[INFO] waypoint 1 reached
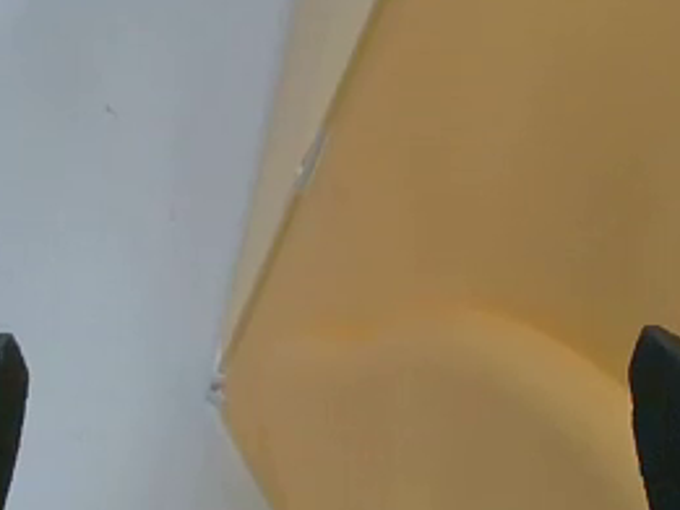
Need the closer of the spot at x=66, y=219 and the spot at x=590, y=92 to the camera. spot at x=590, y=92
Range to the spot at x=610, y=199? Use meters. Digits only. 0.229
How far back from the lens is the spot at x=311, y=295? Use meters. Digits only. 0.363
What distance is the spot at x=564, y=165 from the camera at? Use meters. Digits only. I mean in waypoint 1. 0.239
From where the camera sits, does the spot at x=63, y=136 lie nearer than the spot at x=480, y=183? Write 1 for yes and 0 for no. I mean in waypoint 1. 0
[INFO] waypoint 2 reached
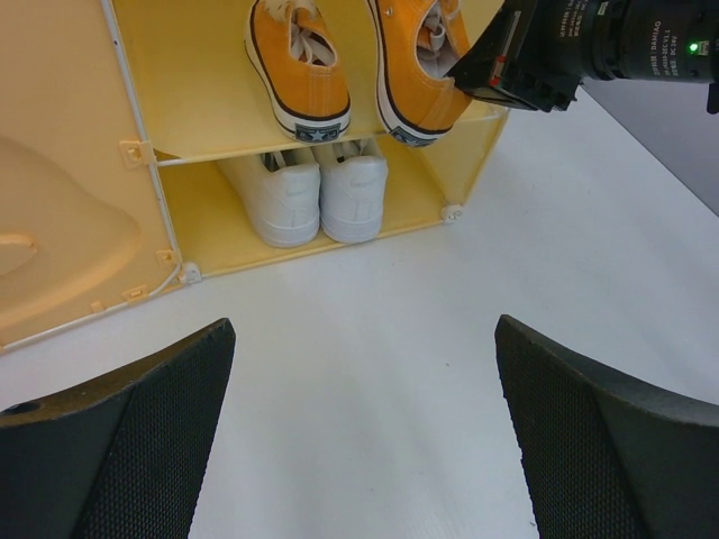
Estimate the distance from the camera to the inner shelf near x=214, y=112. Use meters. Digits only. 0.386
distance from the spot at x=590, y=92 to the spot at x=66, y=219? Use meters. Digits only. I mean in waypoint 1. 0.353
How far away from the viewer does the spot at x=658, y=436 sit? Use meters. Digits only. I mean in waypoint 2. 0.066
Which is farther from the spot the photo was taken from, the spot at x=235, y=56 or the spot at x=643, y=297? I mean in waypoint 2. spot at x=643, y=297
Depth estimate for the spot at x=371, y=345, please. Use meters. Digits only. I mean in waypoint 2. 0.463
